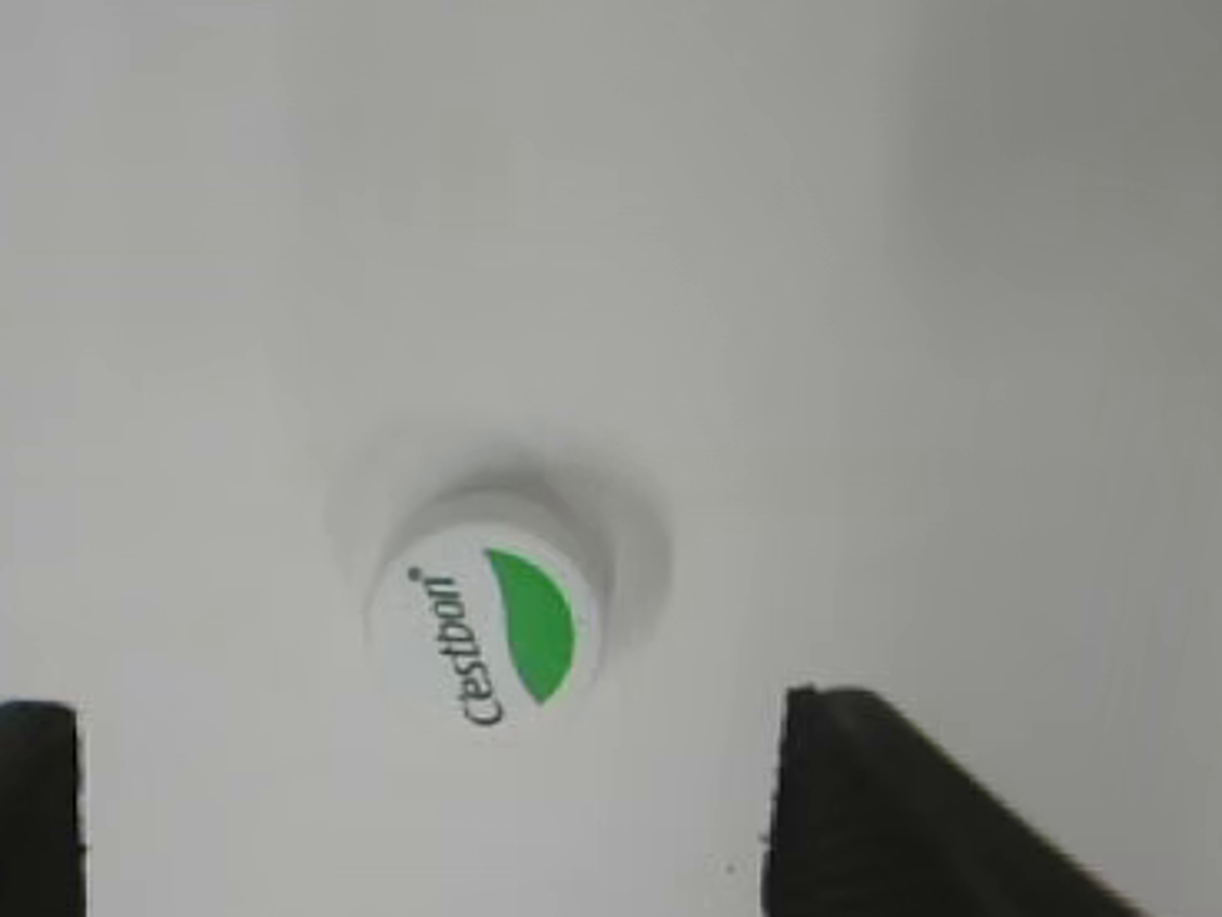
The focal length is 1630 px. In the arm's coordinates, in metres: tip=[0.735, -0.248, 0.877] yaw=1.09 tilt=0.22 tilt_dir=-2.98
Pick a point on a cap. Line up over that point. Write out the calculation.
Cap: pixel (486, 622)
Spot straight below the gripper: (508, 514)
Gap right in the picture ≈ -0.002 m
Gap up in the picture ≈ -0.013 m
Picture right, in the arm's axes = (cos(yaw), sin(yaw)) = (cos(1.09), sin(1.09)) = (0.462, 0.887)
Picture up, in the arm's axes = (-sin(yaw), cos(yaw)) = (-0.887, 0.462)
Move = gap right × picture right + gap up × picture up = -0.002 × (0.462, 0.887) + (-0.013) × (-0.887, 0.462) = (0.011, -0.008) m
Goal = tip + move = (0.735, -0.248) + (0.011, -0.008) = (0.746, -0.256) m
Length of the move = √(0.011² + (-0.008)²) = 0.014 m
Lined up already (within 0.02 m)? 0.014 < 0.02, so yes
